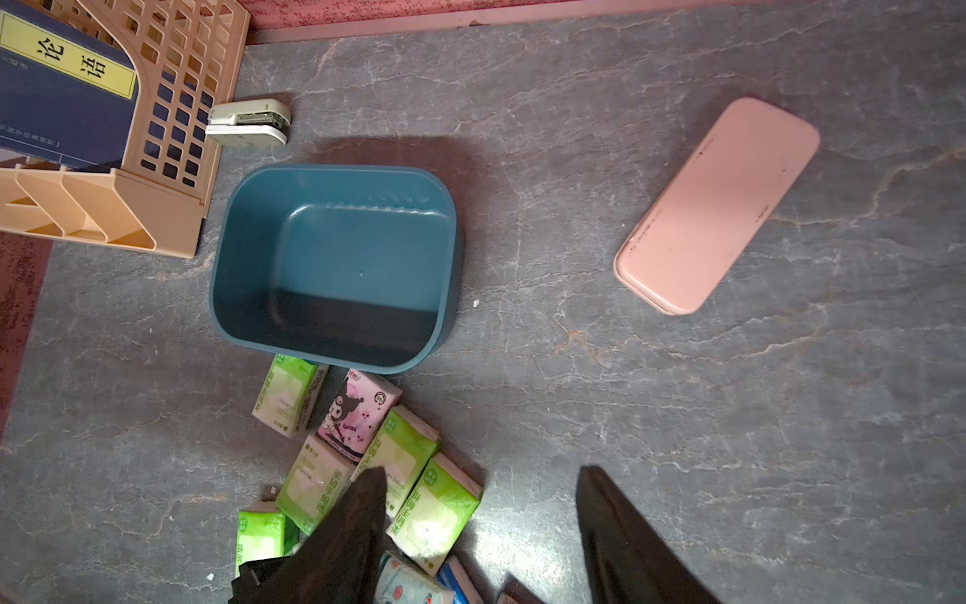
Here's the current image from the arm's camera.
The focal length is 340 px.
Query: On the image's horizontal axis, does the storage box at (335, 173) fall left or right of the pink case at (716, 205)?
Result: left
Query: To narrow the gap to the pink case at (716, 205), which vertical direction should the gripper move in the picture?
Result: up
